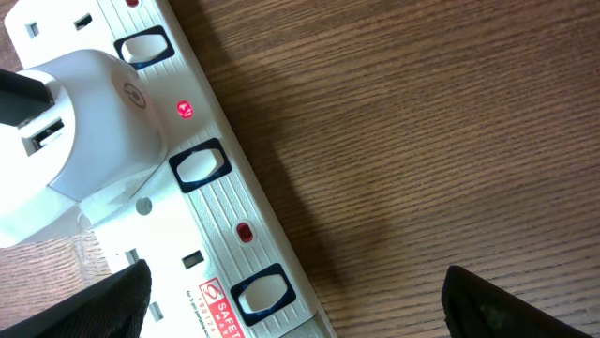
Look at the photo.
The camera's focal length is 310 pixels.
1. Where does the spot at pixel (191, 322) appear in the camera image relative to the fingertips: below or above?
below
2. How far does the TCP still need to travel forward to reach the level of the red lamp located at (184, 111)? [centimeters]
4.5
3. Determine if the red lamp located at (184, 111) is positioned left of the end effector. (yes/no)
yes
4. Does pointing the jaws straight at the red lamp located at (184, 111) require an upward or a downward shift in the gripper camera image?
up
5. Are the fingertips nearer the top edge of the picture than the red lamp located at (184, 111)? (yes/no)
no
